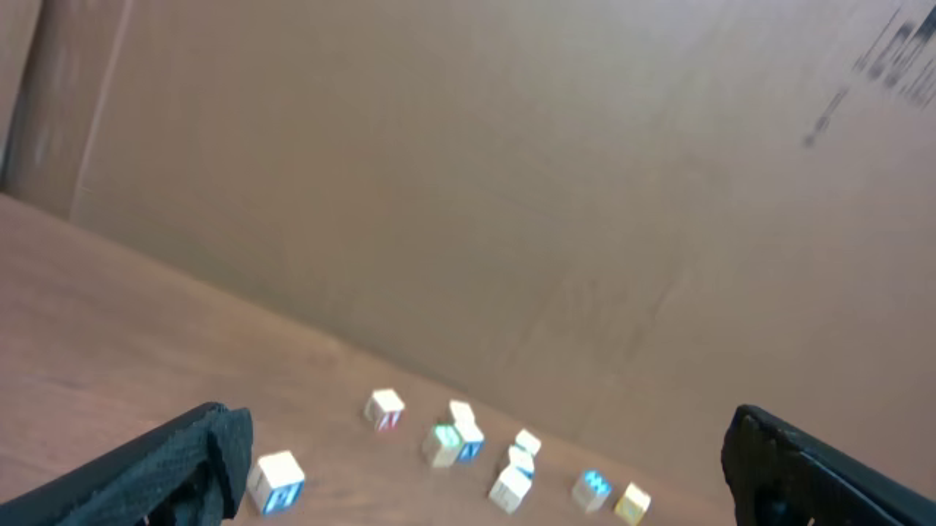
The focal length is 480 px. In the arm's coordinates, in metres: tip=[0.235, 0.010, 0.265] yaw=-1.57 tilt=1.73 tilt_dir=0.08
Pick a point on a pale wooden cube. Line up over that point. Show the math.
Pale wooden cube: at (274, 477)
Going straight down, the gripper lands: below the image
Gap right in the image ≈ -0.042 m
Gap up in the image ≈ 0.231 m
Image right, in the arm's axes = (cos(yaw), sin(yaw)) = (cos(-1.57), sin(-1.57)) = (0.001, -1.000)
Image up, in the arm's axes = (-sin(yaw), cos(yaw)) = (1.000, 0.001)
Move = gap right × image right + gap up × image up = -0.042 × (0.001, -1.000) + 0.231 × (1.000, 0.001) = (0.231, 0.042) m
Goal = tip + move = (0.235, 0.010) + (0.231, 0.042) = (0.466, 0.052) m
Length of the move = √(0.231² + 0.042²) = 0.235 m
Lined up before moving (within 0.02 m)? 0.235 ≥ 0.02, so no
